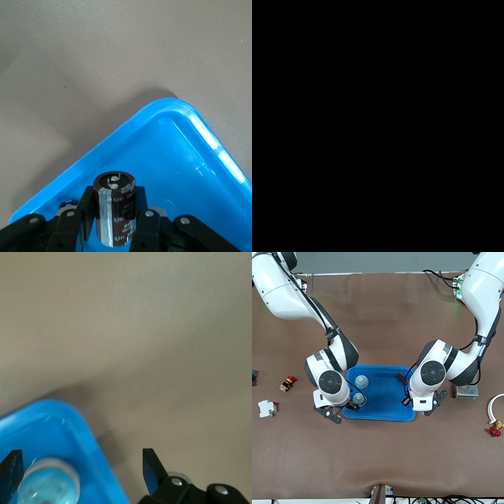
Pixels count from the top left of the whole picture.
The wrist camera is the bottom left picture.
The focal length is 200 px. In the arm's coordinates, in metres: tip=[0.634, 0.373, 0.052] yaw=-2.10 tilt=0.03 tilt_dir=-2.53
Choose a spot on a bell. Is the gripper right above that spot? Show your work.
Bell: pixel (49, 483)
Going straight down, the gripper lands at: (83, 439)
Gap right in the picture ≈ -0.034 m
Gap up in the picture ≈ -0.043 m
Picture right, in the arm's axes = (cos(yaw), sin(yaw)) = (cos(-2.10), sin(-2.10)) = (-0.505, -0.863)
Picture up, in the arm's axes = (-sin(yaw), cos(yaw)) = (0.863, -0.505)
Move = gap right × picture right + gap up × picture up = -0.034 × (-0.505, -0.863) + (-0.043) × (0.863, -0.505) = (-0.020, 0.051) m
New position = tip + move = (0.634, 0.373) + (-0.020, 0.051) = (0.614, 0.424) m
Length of the move = √((-0.020)² + 0.051²) = 0.055 m
Lined up (within 0.02 m)? 0.055 ≥ 0.02, so no
